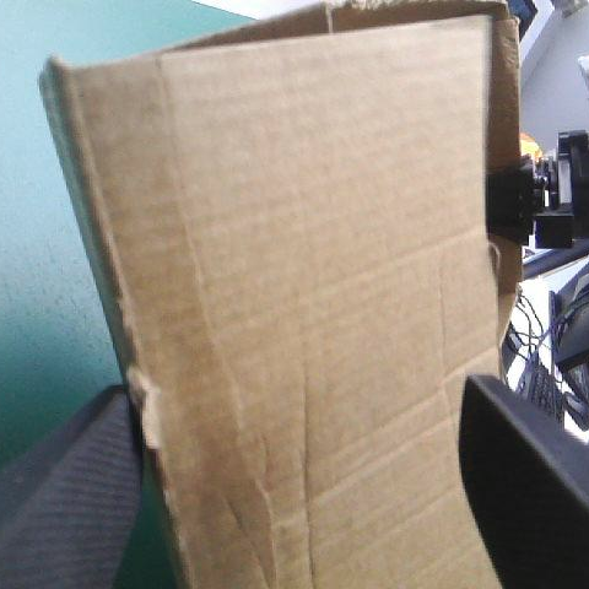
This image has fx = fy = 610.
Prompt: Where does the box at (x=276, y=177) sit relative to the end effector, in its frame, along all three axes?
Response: 5 millimetres to the left; 45 millimetres up; 21 millimetres forward

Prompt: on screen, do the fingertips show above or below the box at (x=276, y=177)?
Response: below

